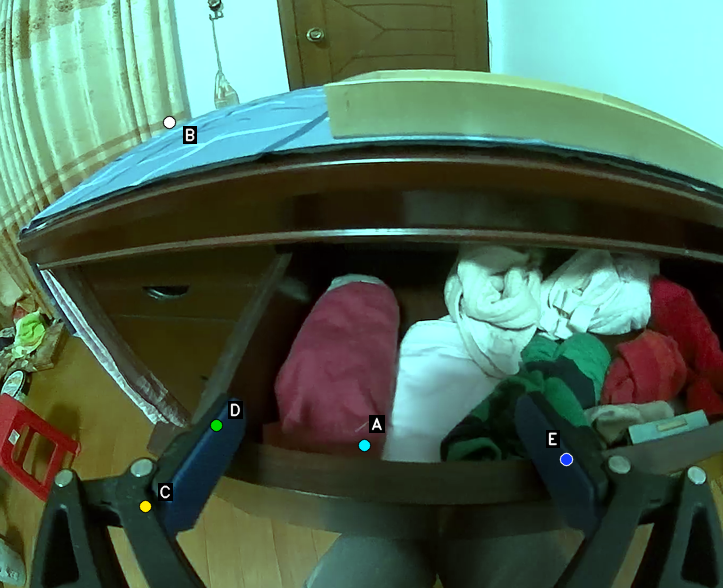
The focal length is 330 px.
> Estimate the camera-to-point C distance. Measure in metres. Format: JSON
{"result_m": 0.049}
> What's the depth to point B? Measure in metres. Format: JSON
{"result_m": 1.028}
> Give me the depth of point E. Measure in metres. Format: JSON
{"result_m": 0.066}
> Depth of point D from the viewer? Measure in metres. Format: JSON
{"result_m": 0.091}
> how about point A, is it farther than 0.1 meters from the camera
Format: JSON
{"result": true}
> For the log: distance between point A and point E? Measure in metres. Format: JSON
{"result_m": 0.109}
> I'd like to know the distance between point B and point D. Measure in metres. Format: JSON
{"result_m": 1.406}
